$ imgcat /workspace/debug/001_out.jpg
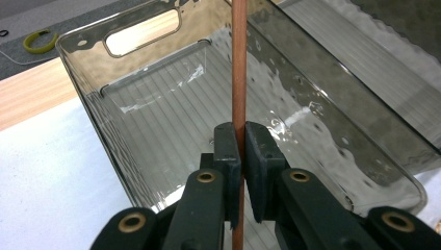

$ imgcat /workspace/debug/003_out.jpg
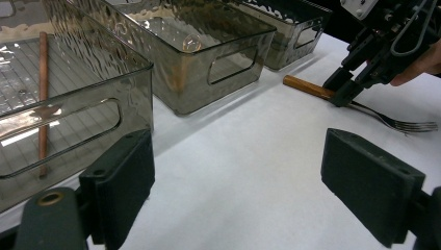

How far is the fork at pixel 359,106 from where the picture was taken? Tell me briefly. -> The fork at pixel 359,106 sits about 32.5 cm away.
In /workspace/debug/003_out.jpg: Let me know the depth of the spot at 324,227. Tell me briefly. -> 18.4 cm from the camera.
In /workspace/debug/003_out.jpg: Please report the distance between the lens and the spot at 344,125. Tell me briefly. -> The depth is 29.0 cm.
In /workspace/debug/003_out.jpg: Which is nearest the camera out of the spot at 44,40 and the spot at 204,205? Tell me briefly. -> That's the spot at 204,205.
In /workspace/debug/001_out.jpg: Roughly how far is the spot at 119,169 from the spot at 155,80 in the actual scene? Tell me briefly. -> roughly 14.5 cm
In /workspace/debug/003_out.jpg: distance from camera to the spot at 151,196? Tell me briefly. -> The spot at 151,196 sits about 17.9 cm away.
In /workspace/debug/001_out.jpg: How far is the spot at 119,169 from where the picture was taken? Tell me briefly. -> 14.5 cm.
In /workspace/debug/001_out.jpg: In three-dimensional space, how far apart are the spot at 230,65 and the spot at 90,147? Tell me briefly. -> It comes to 18.0 cm.
